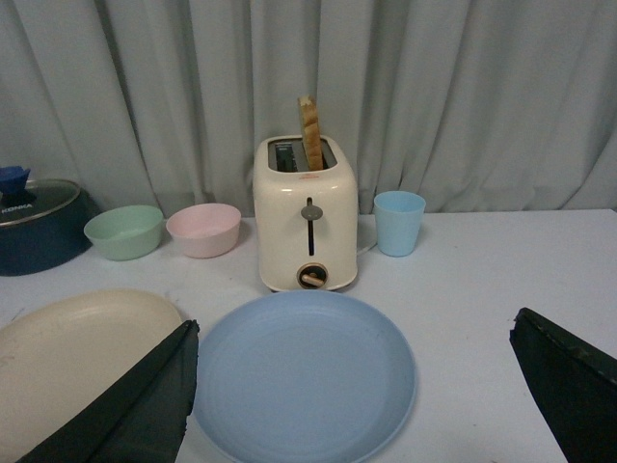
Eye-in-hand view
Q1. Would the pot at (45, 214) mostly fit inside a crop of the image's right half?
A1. no

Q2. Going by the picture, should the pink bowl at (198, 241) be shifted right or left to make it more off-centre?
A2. left

